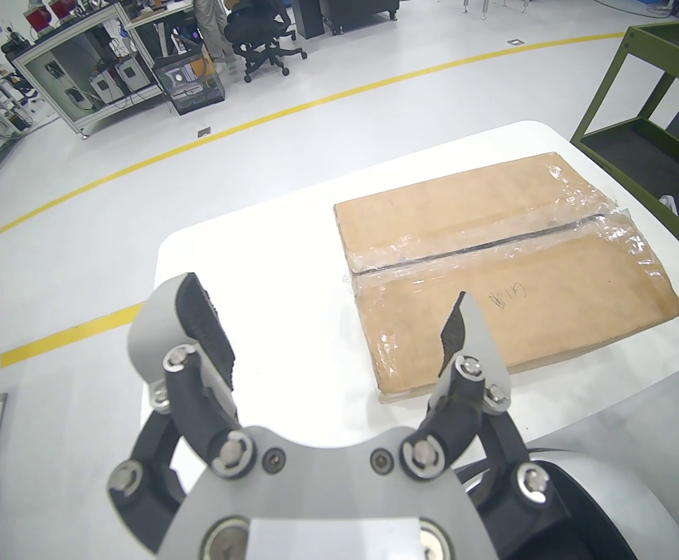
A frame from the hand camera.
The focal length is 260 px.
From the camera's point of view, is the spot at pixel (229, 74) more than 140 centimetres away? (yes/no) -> yes
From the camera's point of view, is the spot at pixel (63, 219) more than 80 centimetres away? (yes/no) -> yes
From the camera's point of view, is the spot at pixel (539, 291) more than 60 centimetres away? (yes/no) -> no
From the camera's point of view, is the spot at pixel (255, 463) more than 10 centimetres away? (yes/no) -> no
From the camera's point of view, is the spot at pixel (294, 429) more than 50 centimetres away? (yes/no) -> no
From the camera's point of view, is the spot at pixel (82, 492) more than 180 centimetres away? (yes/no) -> no
